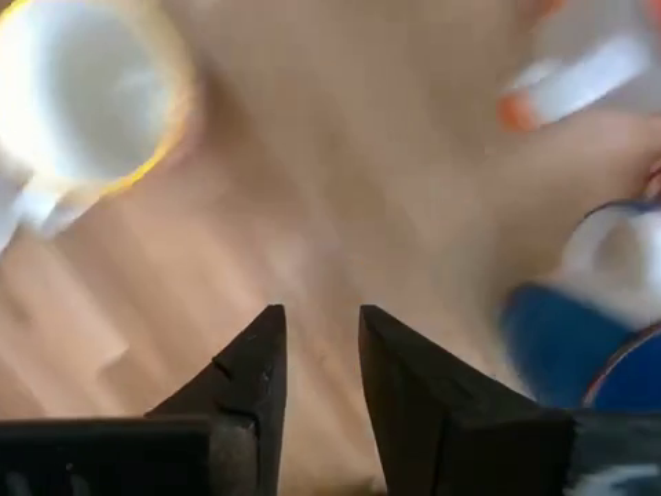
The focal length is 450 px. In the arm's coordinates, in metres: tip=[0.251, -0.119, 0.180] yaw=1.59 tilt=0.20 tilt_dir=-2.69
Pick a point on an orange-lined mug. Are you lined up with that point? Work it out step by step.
Orange-lined mug: at (87, 84)
Going straight down, the gripper lands at: (325, 226)
Error right in the image ≈ -0.107 m
Error up in the image ≈ 0.074 m
Image right, in the arm's axes = (cos(yaw), sin(yaw)) = (cos(1.59), sin(1.59)) = (-0.019, 1.000)
Image up, in the arm's axes = (-sin(yaw), cos(yaw)) = (-1.000, -0.019)
Move = error right × image right + error up × image up = -0.107 × (-0.019, 1.000) + 0.074 × (-1.000, -0.019) = (-0.072, -0.108) m
New position = tip + move = (0.251, -0.119) + (-0.072, -0.108) = (0.179, -0.227) m
Distance to move = √((-0.072)² + (-0.108)²) = 0.130 m
Lined up (within 0.02 m)? 0.130 ≥ 0.02, so no
